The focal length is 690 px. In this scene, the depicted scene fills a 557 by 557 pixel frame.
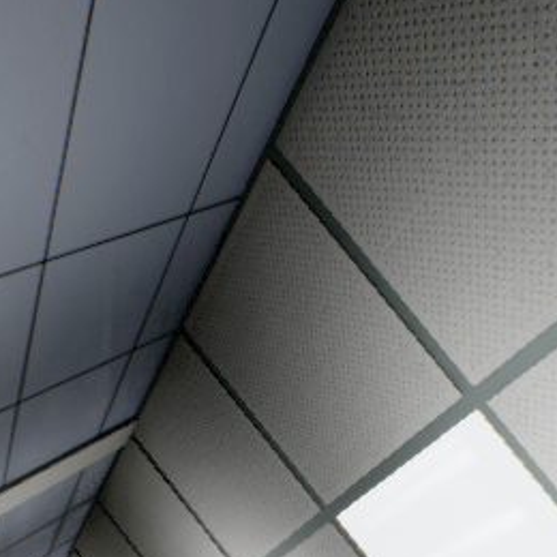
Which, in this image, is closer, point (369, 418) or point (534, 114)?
point (534, 114)

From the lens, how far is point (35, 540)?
4268 millimetres

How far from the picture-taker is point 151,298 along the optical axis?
8.50 feet

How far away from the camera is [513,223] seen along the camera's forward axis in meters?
1.70

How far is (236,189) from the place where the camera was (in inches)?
93.2

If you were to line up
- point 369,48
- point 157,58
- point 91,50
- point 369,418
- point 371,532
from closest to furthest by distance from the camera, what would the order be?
point 91,50, point 157,58, point 369,48, point 369,418, point 371,532

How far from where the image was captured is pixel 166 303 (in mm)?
2707

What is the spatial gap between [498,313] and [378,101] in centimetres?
63

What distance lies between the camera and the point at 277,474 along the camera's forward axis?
282cm

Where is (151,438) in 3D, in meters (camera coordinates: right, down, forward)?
(-0.64, 0.83, 3.51)

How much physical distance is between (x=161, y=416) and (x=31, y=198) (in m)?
1.81

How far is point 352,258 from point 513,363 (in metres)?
0.59

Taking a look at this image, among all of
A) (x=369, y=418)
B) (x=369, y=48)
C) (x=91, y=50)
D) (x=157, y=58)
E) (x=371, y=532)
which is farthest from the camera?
(x=371, y=532)

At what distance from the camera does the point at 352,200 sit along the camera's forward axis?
2.06 m

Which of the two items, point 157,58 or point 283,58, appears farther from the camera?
point 283,58

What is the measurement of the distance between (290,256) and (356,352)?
38 cm

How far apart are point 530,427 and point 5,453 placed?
2.08m

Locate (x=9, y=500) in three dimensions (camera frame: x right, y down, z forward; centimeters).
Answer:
(-123, 104, 322)

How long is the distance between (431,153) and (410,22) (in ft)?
0.96

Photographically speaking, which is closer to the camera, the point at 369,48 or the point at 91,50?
the point at 91,50

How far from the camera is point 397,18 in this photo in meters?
1.79

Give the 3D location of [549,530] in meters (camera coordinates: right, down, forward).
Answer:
(0.82, 0.75, 1.88)

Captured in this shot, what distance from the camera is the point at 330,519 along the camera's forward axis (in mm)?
2674
